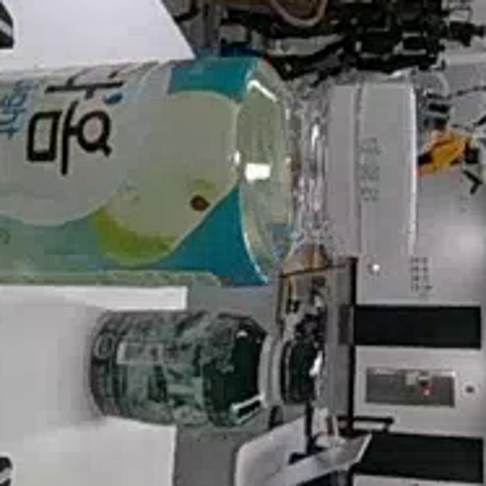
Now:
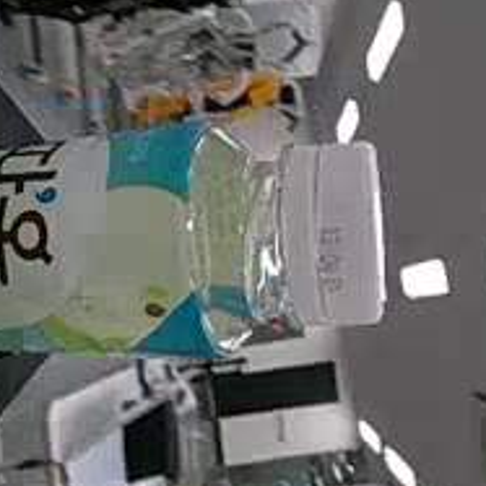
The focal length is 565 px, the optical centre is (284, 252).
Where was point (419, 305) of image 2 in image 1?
out of view
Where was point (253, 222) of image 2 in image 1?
moved
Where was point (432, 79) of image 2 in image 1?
out of view
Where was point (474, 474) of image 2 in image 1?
out of view
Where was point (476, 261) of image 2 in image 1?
out of view
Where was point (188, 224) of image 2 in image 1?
moved
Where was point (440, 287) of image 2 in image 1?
out of view
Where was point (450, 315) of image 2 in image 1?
out of view
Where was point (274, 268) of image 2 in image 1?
moved
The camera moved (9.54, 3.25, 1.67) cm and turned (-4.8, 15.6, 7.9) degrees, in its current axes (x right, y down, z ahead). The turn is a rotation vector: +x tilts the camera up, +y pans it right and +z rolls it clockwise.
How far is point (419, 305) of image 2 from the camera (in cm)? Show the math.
Same point in image 1: out of view, so can't triangulate
Depth by eye ≈ 535.1 cm
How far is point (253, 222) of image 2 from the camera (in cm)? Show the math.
Same point in image 1: it moved, so can't triangulate
Depth by eye ≈ 11.8 cm
